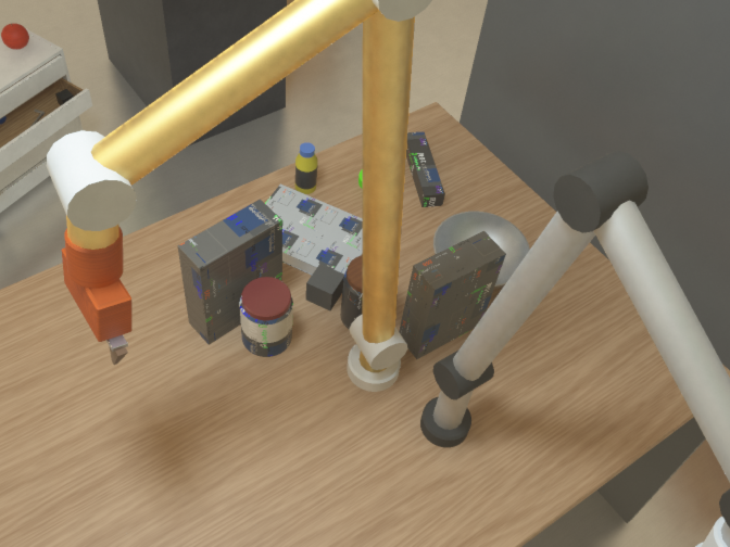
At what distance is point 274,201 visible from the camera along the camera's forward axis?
1611mm

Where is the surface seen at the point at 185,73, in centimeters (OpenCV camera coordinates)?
(-59.0, -65.8, 266.2)

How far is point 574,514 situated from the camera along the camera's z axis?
2182 mm

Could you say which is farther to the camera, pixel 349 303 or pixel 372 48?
pixel 349 303

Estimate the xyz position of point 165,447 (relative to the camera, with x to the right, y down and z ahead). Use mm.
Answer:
(-321, 280, 1304)

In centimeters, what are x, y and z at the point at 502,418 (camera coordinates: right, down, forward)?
(23.4, 24.7, 139.2)

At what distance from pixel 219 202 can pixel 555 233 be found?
91.7 centimetres

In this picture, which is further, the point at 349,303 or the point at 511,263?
the point at 511,263

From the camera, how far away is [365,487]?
1293 millimetres

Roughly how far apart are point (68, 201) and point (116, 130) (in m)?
0.085

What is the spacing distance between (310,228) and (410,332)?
1.001 ft

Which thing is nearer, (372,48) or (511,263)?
(372,48)

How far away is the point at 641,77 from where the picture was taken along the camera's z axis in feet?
4.956

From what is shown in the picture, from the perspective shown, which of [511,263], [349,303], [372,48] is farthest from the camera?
[511,263]

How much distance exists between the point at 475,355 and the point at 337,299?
431 millimetres

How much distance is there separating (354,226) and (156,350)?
1.463ft

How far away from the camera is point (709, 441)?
819mm

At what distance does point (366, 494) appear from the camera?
4.221 ft

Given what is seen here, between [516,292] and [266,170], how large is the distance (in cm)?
199.4

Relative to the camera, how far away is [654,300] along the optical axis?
80.2 centimetres

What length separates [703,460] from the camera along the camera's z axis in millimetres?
2316

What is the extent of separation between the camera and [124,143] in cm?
79.0

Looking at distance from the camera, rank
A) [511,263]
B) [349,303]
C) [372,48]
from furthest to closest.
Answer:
1. [511,263]
2. [349,303]
3. [372,48]
